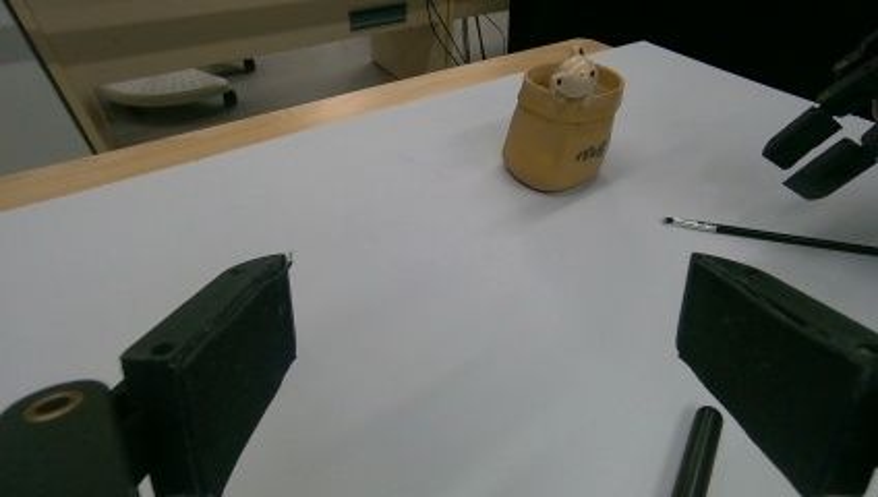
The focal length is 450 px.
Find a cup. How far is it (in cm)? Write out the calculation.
Pixel: (564, 125)
Opposite edges: (543, 192), (583, 50)
Size in pixels = sqrt((583 - 543)^2 + (192 - 50)^2) = 148 px
Real size ≈ 10.2 cm
Depth = focal length * real size / size in pixels = 450 * 10.2 / 148 = 31.0 cm
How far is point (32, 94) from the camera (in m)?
1.06
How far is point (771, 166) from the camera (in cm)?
39.3
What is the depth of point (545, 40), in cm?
142.5
